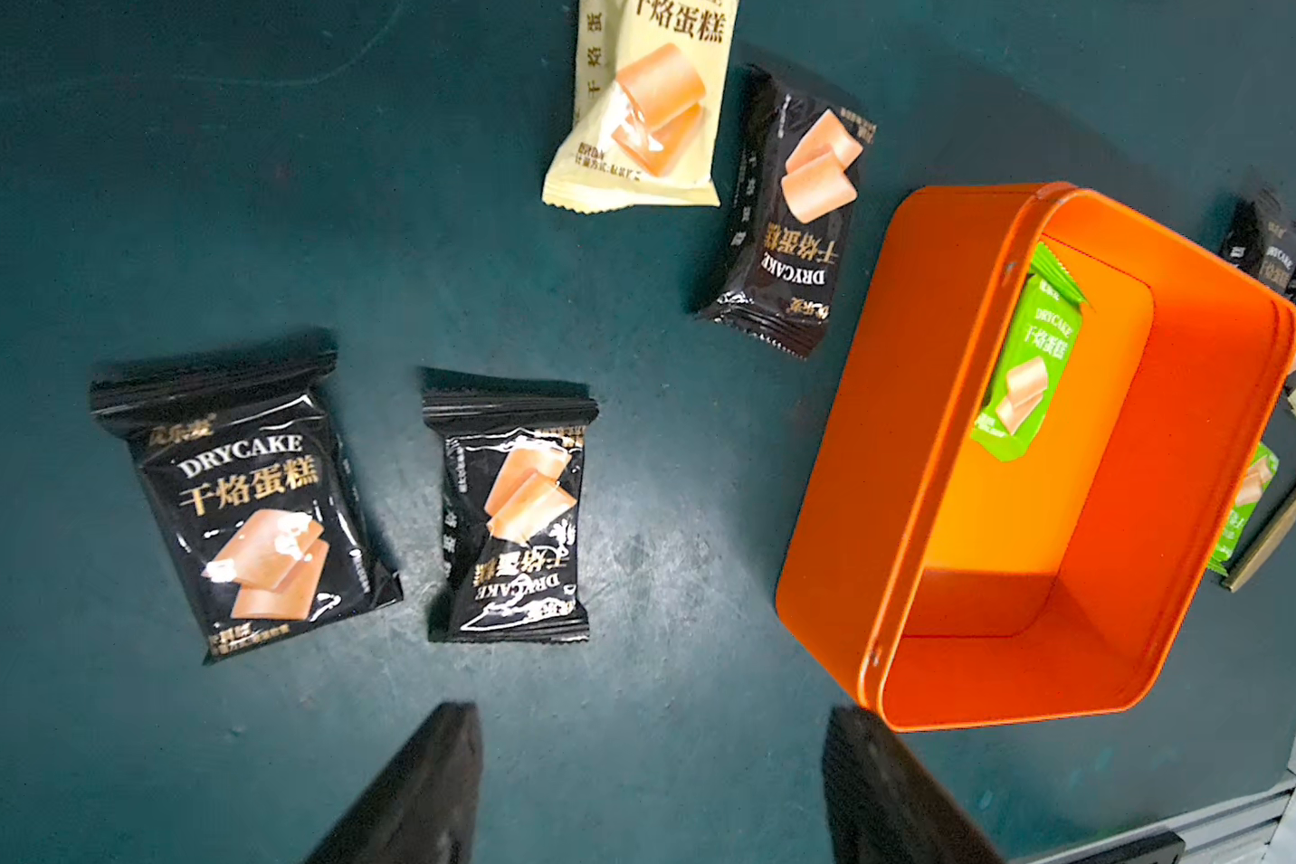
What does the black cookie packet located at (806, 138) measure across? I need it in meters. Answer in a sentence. Measured across, the black cookie packet located at (806, 138) comes to 0.040 m.
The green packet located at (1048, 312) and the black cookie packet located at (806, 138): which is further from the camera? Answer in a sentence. Between the green packet located at (1048, 312) and the black cookie packet located at (806, 138), the one lying at greater depth is the green packet.
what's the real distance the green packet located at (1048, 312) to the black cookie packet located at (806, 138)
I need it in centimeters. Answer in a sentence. The green packet located at (1048, 312) and the black cookie packet located at (806, 138) are 13.6 cm apart.
